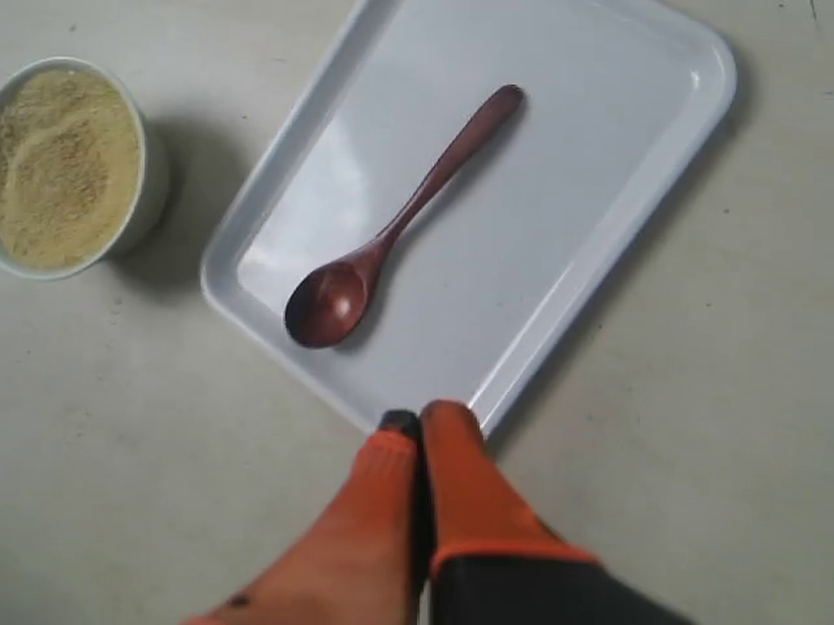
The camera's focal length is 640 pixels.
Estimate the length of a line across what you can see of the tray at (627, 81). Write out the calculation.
Physical span ≈ 18.8 cm
Edge pixels: (319, 71), (601, 276)
Span in pixels = √((601 − 319)² + (276 − 71)²) = 349 px
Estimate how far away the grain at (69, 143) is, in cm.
35.6
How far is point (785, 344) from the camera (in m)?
0.288
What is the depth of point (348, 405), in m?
0.344
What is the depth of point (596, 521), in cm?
30.8
